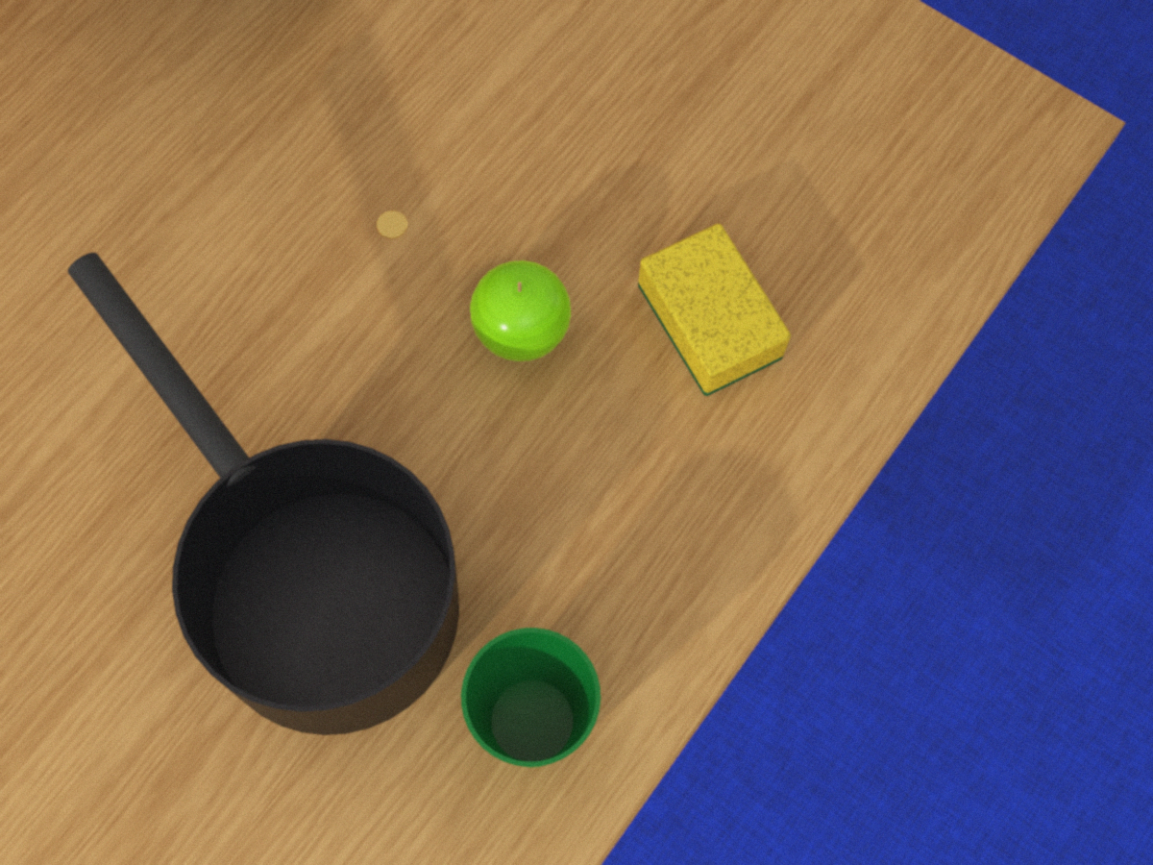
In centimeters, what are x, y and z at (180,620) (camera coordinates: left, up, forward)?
(23.6, -11.2, 89.8)

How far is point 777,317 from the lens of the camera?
3.406 feet

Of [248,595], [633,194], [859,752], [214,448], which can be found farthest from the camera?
[859,752]

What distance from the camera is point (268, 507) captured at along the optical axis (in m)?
1.007

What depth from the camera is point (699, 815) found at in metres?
1.709

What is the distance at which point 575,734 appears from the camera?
0.941 metres

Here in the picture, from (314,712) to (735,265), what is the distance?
0.419 metres

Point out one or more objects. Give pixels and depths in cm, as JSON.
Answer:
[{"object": "coin", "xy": [392, 224], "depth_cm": 110.1}, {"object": "sponge", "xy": [713, 309], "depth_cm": 103.9}]

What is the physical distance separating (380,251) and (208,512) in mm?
255

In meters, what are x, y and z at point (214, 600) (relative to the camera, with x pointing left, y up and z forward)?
(0.238, -0.111, 0.996)

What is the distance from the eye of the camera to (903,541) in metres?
1.829

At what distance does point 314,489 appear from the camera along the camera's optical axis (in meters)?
1.011

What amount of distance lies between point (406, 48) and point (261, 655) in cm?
47.9

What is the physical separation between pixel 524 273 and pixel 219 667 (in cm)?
32.6

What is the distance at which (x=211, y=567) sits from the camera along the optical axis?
3.215ft

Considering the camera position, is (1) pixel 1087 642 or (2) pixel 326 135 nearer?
(2) pixel 326 135

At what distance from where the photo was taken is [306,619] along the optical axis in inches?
39.08

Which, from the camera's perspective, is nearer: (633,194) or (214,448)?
(214,448)
